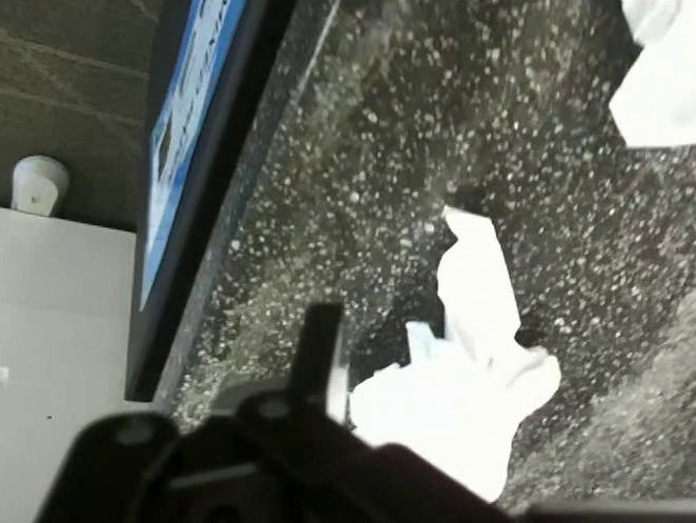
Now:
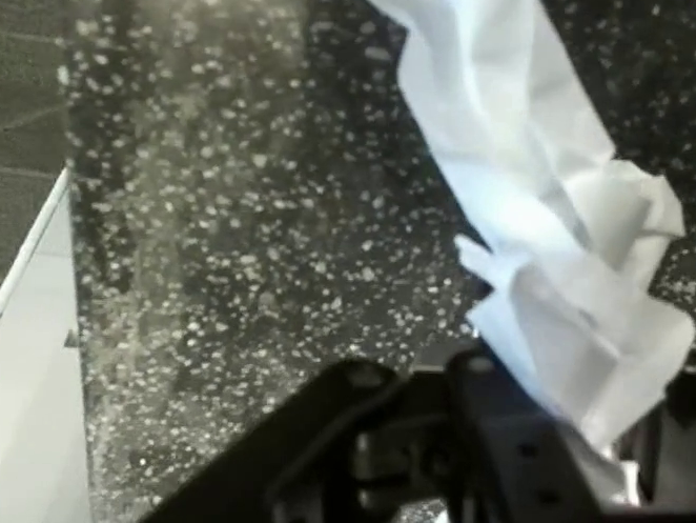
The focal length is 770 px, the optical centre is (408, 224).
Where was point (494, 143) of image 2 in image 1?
[480, 299]
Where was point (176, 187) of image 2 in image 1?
[283, 304]
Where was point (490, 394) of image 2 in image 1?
on the gripper
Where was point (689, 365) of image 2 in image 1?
on the gripper
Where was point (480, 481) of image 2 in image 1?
on the gripper
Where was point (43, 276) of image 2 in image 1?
out of view
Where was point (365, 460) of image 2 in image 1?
on the gripper
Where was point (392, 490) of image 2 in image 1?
on the gripper
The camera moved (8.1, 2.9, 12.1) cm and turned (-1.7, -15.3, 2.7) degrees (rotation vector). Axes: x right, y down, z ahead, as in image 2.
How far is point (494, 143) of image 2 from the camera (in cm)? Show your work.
In image 1: (480, 299)
Lens distortion: small
Without the rotation = (480, 299) rotated by (1.7, 15.3, -2.7) degrees = (701, 271)
Parallax in x = 701 - 494 = 207 px
Pixels from centre = 701 - 408 = 293 px
Depth = (focal length × move right - pixels from centre × move ahead) / parallax = (770 × 8.1 - 293 × 12.1) / 207 = (6237 - 3545.3) / 207 = 2691.7 / 207 = 13.0 cm
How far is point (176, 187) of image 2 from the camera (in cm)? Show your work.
In image 1: (283, 304)
Lens distortion: small
Without the rotation = (283, 304) rotated by (1.7, 15.3, -2.7) degrees = (493, 281)
Parallax in x = 493 - 176 = 317 px
Pixels from centre = 493 - 408 = 85 px
Depth = (focal length × move right - pixels from centre × move ahead) / parallax = (770 × 8.1 - 85 × 12.1) / 317 = (6237 - 1028.5) / 317 = 5208.5 / 317 = 16.4 cm
